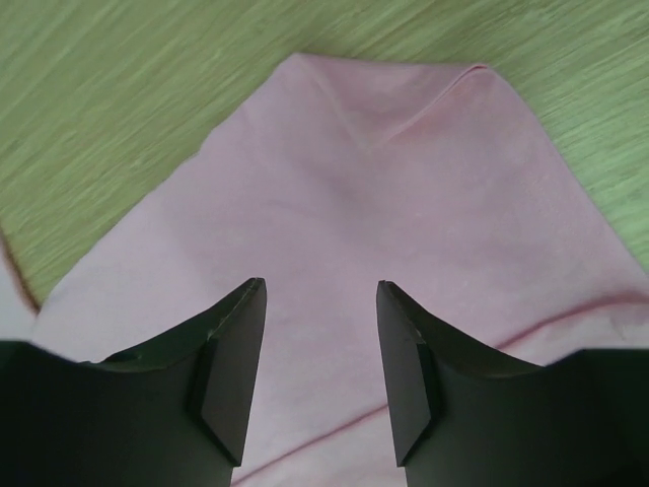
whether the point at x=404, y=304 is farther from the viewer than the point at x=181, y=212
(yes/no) no
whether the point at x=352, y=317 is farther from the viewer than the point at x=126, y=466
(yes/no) yes
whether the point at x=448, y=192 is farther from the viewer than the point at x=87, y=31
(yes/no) no
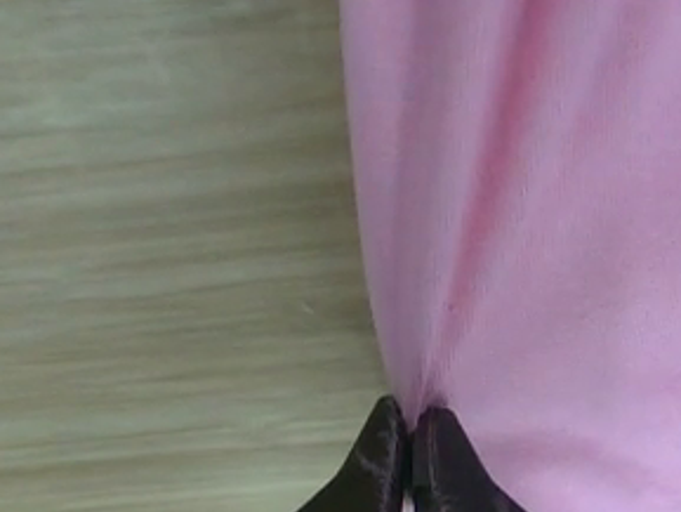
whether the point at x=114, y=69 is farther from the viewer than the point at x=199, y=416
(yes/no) no
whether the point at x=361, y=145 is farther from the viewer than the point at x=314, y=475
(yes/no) no
